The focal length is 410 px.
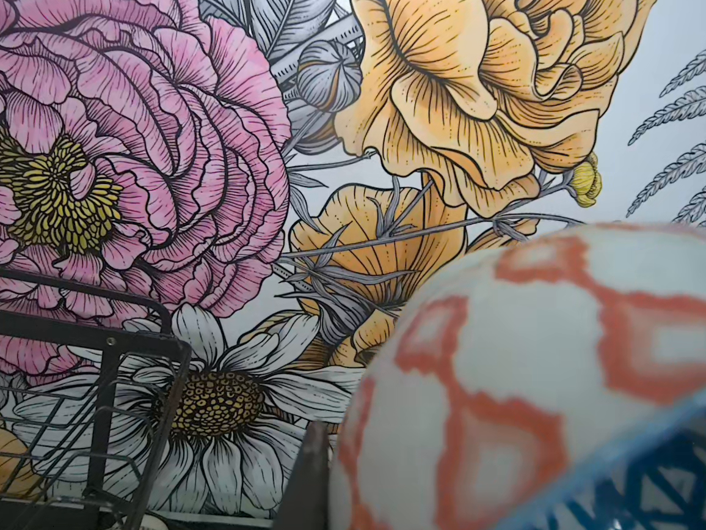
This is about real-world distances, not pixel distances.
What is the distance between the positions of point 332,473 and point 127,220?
0.32 m

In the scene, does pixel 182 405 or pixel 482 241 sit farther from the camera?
pixel 182 405

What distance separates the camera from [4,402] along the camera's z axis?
388 millimetres

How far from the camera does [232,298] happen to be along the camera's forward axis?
0.37 metres

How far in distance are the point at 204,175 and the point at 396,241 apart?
172 mm

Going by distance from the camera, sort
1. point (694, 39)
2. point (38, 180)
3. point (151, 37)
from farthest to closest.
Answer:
point (694, 39) → point (38, 180) → point (151, 37)

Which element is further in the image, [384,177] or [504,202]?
[504,202]

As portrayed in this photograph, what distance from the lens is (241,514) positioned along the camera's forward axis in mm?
496

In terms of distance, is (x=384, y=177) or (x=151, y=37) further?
(x=384, y=177)

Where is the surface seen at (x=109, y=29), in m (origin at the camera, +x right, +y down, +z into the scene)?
(-0.172, -0.156, 0.271)

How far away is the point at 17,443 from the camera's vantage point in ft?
1.35

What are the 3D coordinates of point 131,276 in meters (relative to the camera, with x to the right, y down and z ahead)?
(-0.189, 0.007, 0.351)

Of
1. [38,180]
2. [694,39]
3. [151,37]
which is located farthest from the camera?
[694,39]

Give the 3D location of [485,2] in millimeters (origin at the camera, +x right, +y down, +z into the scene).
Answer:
(102, -190, 299)

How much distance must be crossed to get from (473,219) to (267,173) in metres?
0.19

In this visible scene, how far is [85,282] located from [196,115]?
166 mm

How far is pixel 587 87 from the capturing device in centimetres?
33.9

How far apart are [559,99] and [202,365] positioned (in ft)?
1.28

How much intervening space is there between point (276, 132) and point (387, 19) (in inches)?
4.61

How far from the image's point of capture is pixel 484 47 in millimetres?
313

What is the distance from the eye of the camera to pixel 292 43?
29.2 centimetres

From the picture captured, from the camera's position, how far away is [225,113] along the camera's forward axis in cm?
30.6

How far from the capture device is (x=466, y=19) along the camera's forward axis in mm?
302
